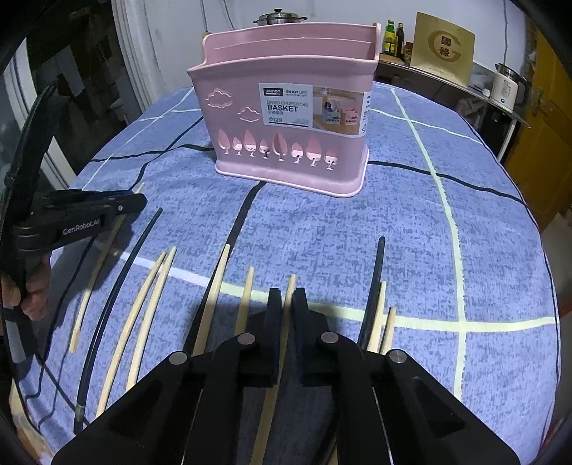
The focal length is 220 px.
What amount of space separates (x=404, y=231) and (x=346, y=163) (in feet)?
0.219

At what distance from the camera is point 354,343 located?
73 mm

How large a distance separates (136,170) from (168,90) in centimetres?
100.1

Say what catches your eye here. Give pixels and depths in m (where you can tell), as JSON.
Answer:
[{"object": "white kettle", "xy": [505, 85]}, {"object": "long black chopstick", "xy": [118, 286], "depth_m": 0.139}, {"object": "pale stick", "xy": [291, 286]}, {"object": "worktop", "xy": [482, 222]}]

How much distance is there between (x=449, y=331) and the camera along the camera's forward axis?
10.0 cm

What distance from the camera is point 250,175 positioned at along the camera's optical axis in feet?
0.631

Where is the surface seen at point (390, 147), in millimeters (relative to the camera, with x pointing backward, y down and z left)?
(-215, -106, -121)

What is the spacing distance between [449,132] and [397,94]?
15.1 cm

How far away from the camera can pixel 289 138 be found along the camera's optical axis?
0.153 m

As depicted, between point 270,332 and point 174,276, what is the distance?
0.093 meters

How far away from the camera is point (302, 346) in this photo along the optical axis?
0.076 meters

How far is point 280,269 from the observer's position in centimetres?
13.9

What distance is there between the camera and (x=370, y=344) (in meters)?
0.105

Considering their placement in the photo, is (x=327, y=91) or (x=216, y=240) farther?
(x=216, y=240)

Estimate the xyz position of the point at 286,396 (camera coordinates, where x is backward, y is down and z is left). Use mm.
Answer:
(-94, 82, -1)

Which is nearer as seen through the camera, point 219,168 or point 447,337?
point 447,337

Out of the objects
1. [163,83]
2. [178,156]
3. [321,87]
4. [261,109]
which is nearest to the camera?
[321,87]

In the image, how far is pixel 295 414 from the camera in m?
0.088
